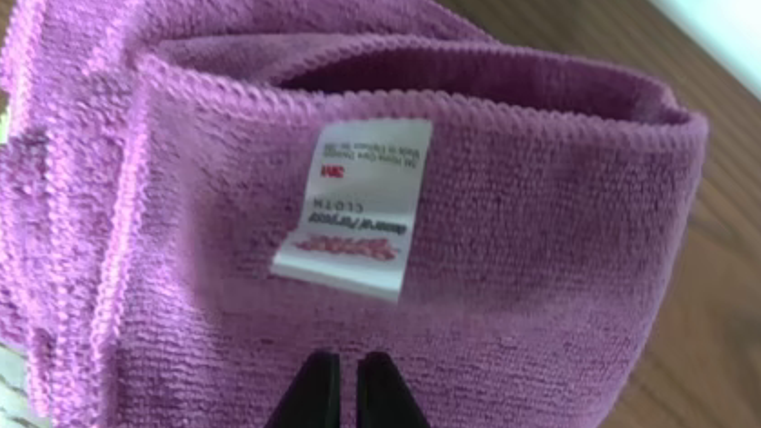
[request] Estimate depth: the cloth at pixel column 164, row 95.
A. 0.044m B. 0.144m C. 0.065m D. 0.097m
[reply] D. 0.097m
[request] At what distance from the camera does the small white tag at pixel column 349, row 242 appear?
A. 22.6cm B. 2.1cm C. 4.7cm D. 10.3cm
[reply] D. 10.3cm
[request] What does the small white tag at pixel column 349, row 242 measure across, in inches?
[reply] 0.8in
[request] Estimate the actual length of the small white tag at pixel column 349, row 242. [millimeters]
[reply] 30mm
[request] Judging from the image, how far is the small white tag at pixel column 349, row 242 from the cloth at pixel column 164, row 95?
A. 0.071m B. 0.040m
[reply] B. 0.040m
